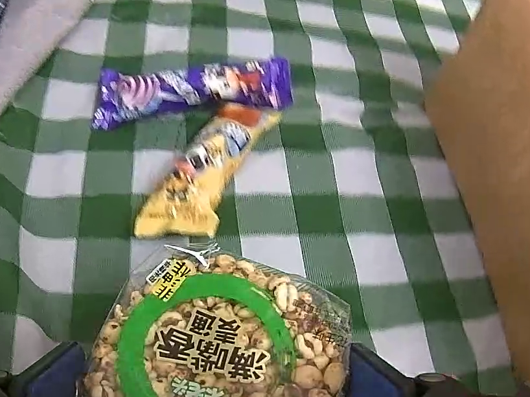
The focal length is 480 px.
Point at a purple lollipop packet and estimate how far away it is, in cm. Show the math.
Location: (262, 83)
Edges: (99, 99), (290, 86)
Span in the image = √((290 - 99)² + (99 - 86)²) = 191 px
Physical span ≈ 11.8 cm
Depth = focal length × physical span / span in the image = 480 × 11.8 / 191 = 29.7 cm
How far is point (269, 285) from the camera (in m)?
0.142
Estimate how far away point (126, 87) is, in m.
0.279
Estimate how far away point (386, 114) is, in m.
0.318
